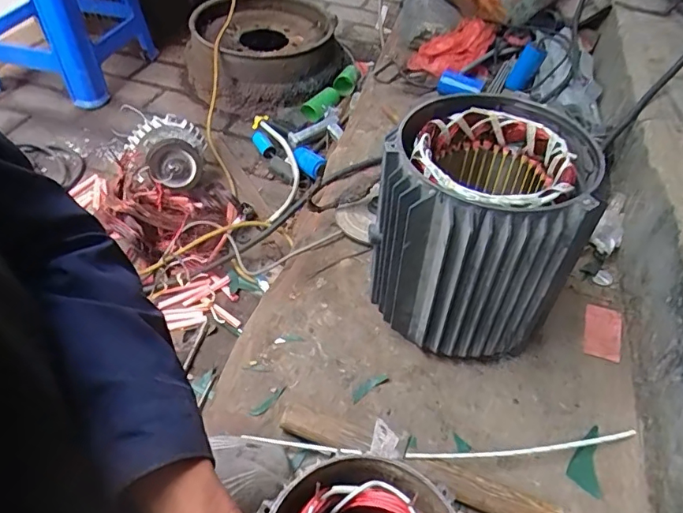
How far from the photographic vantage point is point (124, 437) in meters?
0.270

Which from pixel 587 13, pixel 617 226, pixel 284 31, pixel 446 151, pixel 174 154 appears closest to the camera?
pixel 446 151

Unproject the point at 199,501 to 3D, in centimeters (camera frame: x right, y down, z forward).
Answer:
(-7.5, 12.9, 26.2)

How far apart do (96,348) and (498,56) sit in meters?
1.277

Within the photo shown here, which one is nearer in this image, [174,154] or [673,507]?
[673,507]

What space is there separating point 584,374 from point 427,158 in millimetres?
371

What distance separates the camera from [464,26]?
1320mm

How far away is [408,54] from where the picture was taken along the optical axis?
1374 millimetres

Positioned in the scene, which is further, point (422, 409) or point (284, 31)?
point (284, 31)

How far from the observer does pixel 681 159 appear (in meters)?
0.766

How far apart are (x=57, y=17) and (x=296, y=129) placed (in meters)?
0.666

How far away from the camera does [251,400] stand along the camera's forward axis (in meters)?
0.644

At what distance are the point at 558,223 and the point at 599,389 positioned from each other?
0.284 m

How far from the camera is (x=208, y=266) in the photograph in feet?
3.203

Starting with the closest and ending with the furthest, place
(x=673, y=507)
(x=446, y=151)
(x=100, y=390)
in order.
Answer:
(x=100, y=390)
(x=673, y=507)
(x=446, y=151)

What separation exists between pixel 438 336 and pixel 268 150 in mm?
802

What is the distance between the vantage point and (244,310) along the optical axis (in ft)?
3.058

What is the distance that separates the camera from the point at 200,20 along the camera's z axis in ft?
5.063

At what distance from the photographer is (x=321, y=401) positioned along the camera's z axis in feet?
2.060

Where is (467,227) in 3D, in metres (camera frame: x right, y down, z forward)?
(0.126, -0.029, 0.500)

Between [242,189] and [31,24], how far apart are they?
4.439 ft

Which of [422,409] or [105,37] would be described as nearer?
[422,409]

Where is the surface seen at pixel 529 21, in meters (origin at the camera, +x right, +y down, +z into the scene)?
(0.476, -0.594, 1.260)
